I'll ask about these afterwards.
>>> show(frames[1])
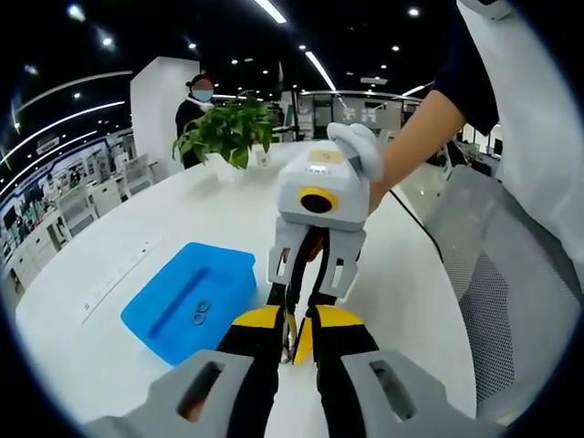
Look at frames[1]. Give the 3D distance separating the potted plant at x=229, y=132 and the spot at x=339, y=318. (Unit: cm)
62.2 centimeters

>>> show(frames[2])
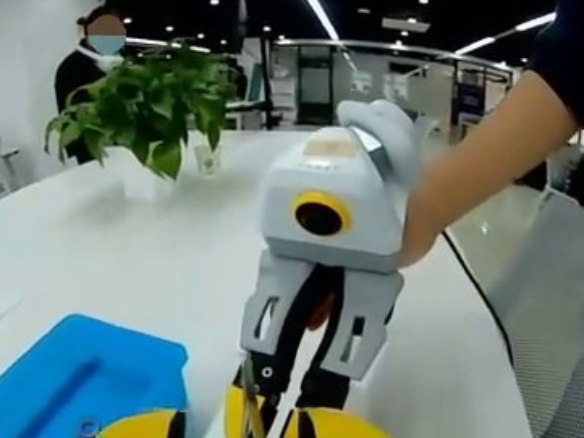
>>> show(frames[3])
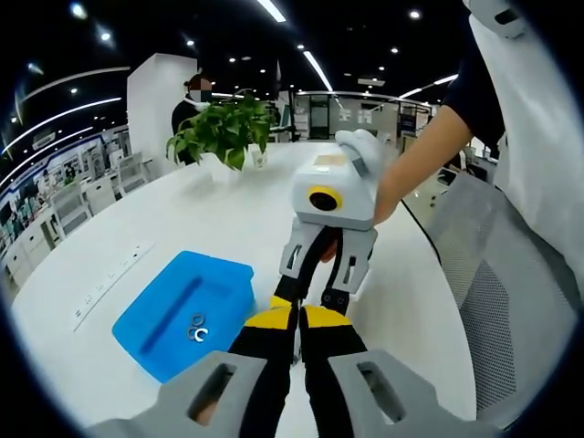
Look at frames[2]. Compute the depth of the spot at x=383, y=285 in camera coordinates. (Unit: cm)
17.7 centimeters

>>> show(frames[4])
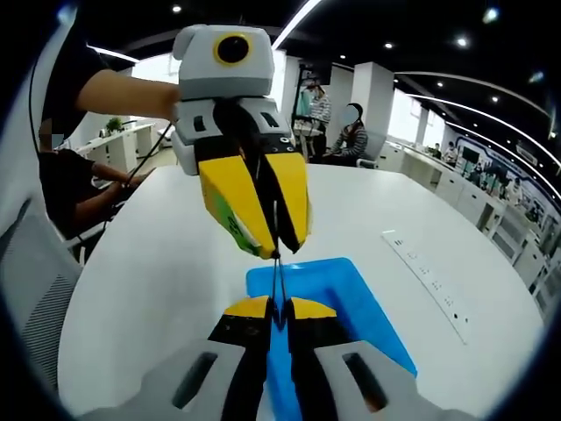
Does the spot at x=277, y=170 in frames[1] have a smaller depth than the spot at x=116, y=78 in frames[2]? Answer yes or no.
no

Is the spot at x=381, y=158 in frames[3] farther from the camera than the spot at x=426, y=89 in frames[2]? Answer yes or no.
no

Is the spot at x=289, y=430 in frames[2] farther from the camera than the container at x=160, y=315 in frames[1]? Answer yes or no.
no

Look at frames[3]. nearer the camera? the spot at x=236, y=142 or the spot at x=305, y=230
the spot at x=305, y=230

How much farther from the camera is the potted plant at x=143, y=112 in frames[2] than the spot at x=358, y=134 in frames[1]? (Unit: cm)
43.4 centimeters

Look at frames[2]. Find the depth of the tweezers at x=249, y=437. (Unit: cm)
13.1 centimeters

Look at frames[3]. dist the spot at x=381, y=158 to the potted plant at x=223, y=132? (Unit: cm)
53.4 centimeters

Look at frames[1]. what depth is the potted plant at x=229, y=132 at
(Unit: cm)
55.4 centimeters

